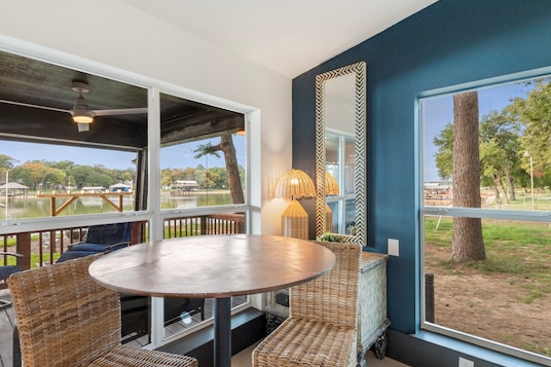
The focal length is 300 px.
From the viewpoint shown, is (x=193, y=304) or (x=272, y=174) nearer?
(x=193, y=304)

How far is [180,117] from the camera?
2360 mm

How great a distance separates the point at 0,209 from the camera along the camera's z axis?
4.98ft

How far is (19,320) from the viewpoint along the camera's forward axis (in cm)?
118

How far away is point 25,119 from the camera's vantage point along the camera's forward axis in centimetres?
161

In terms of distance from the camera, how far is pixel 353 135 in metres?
2.68

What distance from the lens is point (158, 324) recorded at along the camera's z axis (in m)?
2.14

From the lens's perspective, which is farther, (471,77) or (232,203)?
(232,203)

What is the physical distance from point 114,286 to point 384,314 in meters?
2.23

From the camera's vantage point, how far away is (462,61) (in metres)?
2.20

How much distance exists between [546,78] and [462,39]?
597mm

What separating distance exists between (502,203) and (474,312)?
847mm

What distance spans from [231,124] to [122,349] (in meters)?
1.93

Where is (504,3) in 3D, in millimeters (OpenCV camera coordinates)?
(1541, -1212, 2033)

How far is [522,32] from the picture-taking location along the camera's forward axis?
6.45 ft

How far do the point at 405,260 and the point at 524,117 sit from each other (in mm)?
1326

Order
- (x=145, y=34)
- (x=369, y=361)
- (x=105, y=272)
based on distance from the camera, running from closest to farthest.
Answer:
(x=105, y=272) < (x=145, y=34) < (x=369, y=361)

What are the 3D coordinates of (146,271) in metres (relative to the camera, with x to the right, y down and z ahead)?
(-0.51, 0.35, 1.16)

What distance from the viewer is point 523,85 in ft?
6.83

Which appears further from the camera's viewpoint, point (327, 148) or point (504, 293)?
point (327, 148)

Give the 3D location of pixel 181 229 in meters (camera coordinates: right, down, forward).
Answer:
(-0.76, 0.38, 2.41)

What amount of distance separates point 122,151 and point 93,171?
232 mm

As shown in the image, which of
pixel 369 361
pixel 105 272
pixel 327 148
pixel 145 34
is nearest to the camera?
pixel 105 272
